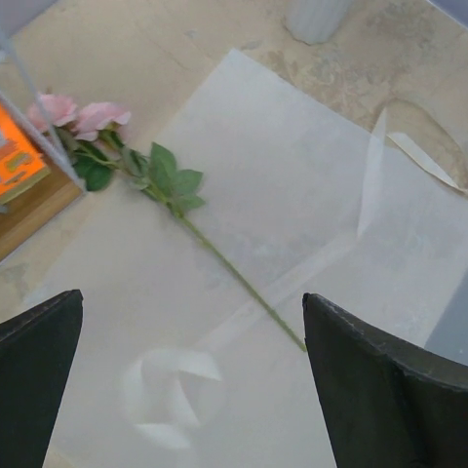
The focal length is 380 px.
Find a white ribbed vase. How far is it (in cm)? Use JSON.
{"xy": [313, 19], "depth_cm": 54.5}
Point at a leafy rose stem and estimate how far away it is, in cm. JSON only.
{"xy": [161, 161], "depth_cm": 49.0}
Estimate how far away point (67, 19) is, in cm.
54.9
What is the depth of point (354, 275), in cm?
50.0
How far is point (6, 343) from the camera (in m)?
0.093
